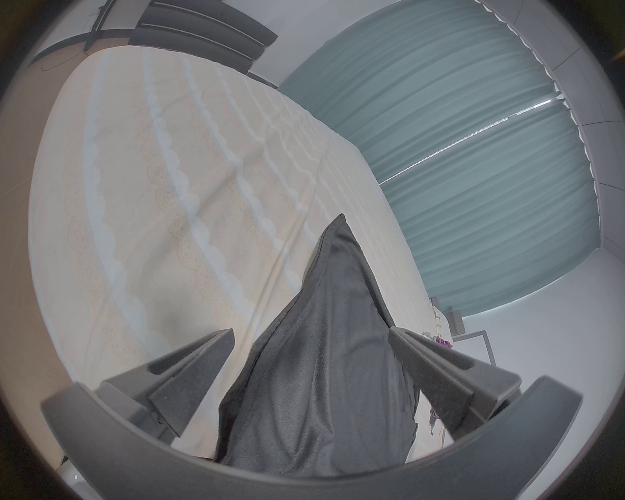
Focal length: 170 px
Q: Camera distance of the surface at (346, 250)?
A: 32 centimeters
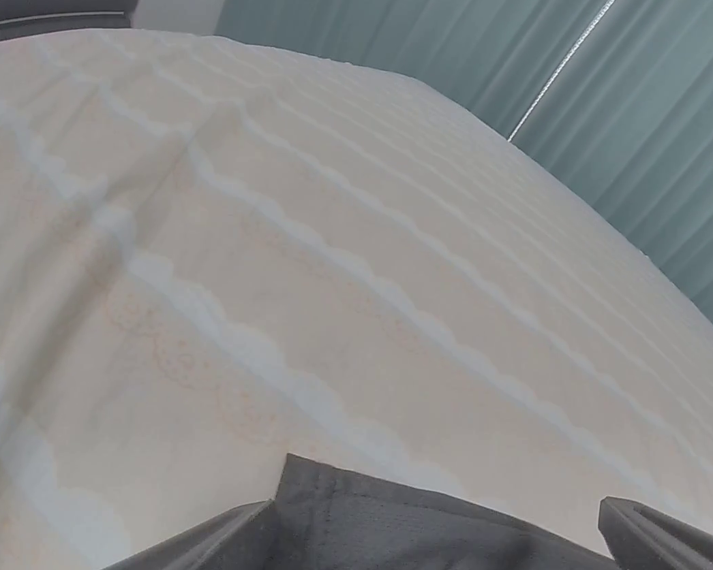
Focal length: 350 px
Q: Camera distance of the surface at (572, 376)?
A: 20 centimeters
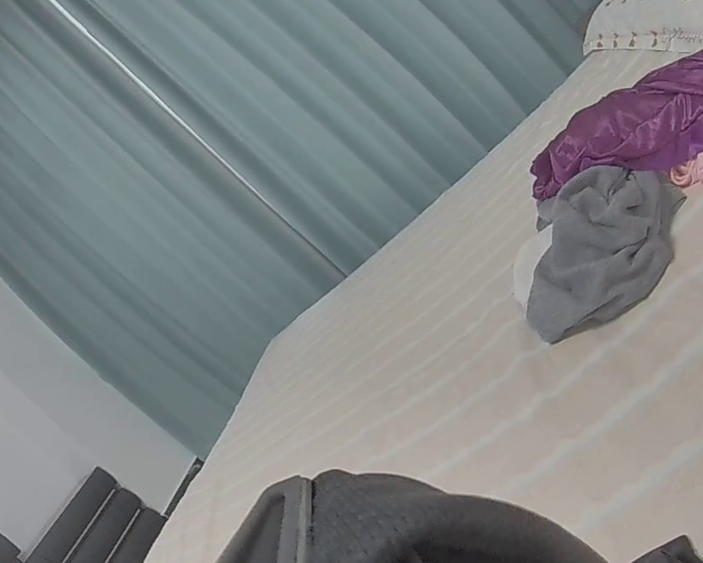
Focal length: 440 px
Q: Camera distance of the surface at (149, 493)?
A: 229 centimeters
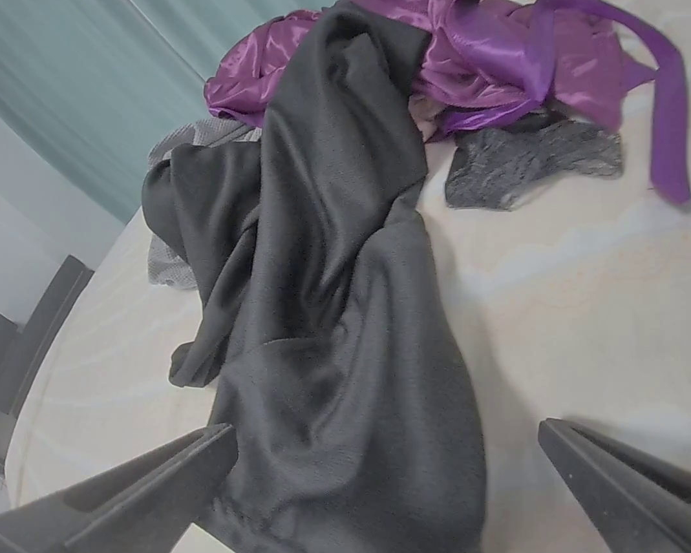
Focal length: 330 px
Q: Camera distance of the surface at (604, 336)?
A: 9 centimeters
